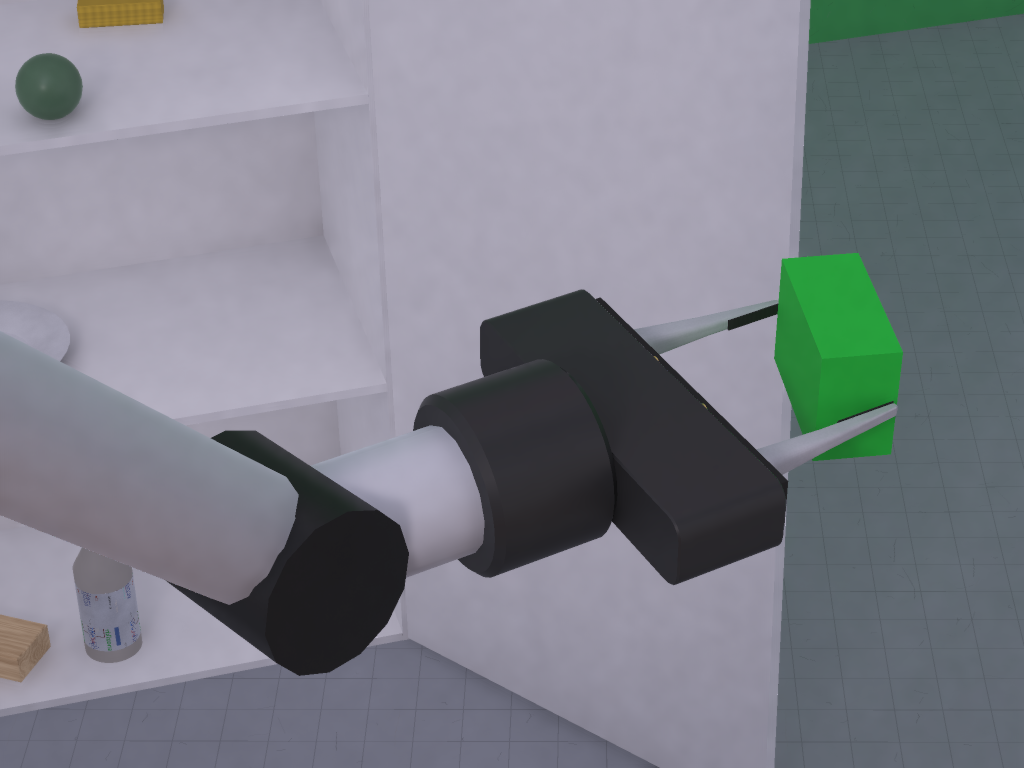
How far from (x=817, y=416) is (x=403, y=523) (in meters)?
0.174

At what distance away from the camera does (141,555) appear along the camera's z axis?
73.6 cm

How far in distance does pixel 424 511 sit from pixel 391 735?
1465mm

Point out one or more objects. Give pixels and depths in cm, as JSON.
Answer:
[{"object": "block", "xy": [836, 349], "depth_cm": 88.3}]

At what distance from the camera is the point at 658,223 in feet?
6.223

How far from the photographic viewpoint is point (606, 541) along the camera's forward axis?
2112 mm

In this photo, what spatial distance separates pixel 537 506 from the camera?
2.733ft

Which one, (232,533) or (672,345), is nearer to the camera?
(232,533)

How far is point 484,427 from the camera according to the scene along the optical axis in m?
0.831

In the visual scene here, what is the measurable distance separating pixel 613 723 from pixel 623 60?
68.8 cm

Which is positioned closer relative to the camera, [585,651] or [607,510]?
[607,510]

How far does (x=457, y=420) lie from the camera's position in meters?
0.835

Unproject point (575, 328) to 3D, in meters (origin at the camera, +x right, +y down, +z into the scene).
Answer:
(0.025, -0.021, 0.910)

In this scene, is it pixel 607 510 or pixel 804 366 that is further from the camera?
pixel 804 366

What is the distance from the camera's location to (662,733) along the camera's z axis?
7.157ft

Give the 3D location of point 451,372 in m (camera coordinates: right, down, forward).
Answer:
(-0.055, -0.010, 2.148)

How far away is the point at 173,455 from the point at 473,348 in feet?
4.562

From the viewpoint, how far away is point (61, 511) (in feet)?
2.268
